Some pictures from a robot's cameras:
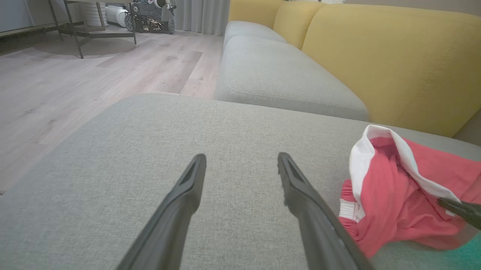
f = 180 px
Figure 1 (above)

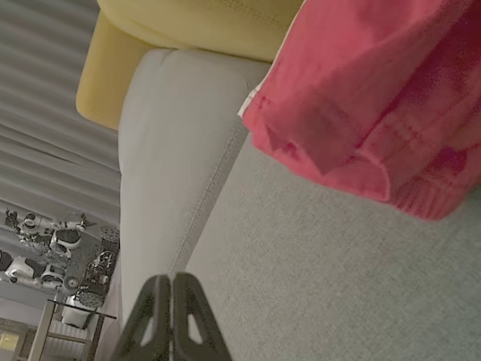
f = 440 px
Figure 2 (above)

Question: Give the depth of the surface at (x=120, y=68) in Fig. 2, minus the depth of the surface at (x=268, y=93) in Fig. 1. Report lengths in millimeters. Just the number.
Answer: 2240

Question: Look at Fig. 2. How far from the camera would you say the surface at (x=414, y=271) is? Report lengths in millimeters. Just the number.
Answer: 196

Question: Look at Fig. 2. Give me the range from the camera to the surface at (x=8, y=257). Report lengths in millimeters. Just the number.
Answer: 3602

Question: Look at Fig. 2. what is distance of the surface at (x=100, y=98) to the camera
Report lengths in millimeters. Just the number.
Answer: 2915

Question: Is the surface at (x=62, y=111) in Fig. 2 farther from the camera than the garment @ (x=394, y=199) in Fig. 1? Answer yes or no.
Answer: Yes

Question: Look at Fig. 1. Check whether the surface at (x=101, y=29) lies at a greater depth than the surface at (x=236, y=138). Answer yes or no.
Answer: Yes

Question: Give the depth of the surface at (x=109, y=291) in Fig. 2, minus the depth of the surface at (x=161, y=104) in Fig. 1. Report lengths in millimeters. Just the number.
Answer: 2851

